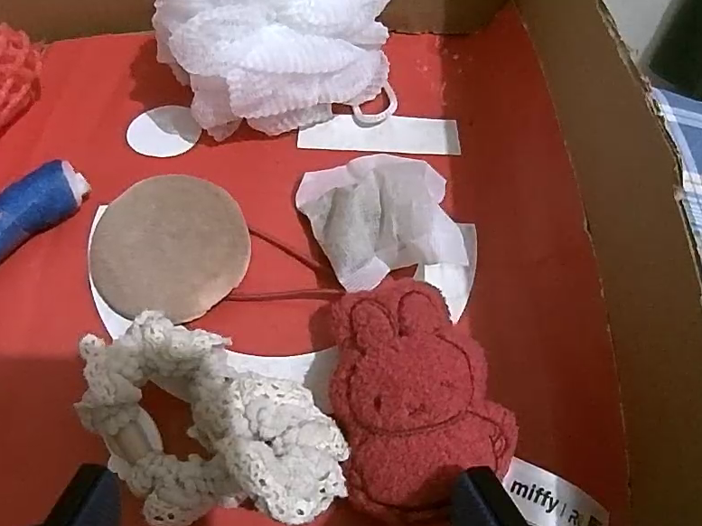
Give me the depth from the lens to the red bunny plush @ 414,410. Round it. Approximately 13 cm
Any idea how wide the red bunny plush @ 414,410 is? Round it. Approximately 4 cm
